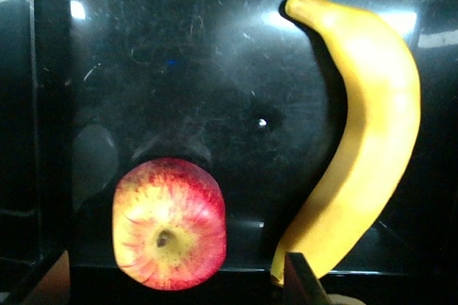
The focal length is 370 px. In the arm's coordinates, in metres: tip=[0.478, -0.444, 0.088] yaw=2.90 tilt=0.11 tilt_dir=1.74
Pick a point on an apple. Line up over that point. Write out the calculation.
Apple: at (168, 222)
Going straight down, the gripper lands at: (177, 243)
Offset right in the picture ≈ -0.004 m
Offset up in the picture ≈ 0.011 m
Picture right, in the arm's axes = (cos(yaw), sin(yaw)) = (cos(2.90), sin(2.90)) = (-0.971, 0.239)
Picture up, in the arm's axes = (-sin(yaw), cos(yaw)) = (-0.239, -0.971)
Move = offset right × picture right + offset up × picture up = -0.004 × (-0.971, 0.239) + 0.011 × (-0.239, -0.971) = (0.001, -0.012) m
New position = tip + move = (0.478, -0.444) + (0.001, -0.012) = (0.479, -0.456) m
Length of the move = √(0.001² + (-0.012)²) = 0.012 m
Lined up to begin with (within 0.02 m)? 0.012 < 0.02, so yes
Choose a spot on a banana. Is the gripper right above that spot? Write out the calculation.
Banana: at (363, 131)
Going straight down, the gripper lands at: (177, 243)
Offset right in the picture ≈ 0.111 m
Offset up in the picture ≈ 0.051 m
Picture right, in the arm's axes = (cos(yaw), sin(yaw)) = (cos(2.90), sin(2.90)) = (-0.971, 0.239)
Picture up, in the arm's axes = (-sin(yaw), cos(yaw)) = (-0.239, -0.971)
Move = offset right × picture right + offset up × picture up = 0.111 × (-0.971, 0.239) + 0.051 × (-0.239, -0.971) = (-0.120, -0.023) m
New position = tip + move = (0.478, -0.444) + (-0.120, -0.023) = (0.358, -0.467) m
Length of the move = √((-0.120)² + (-0.023)²) = 0.122 m
Lined up (within 0.02 m)? 0.122 ≥ 0.02, so no
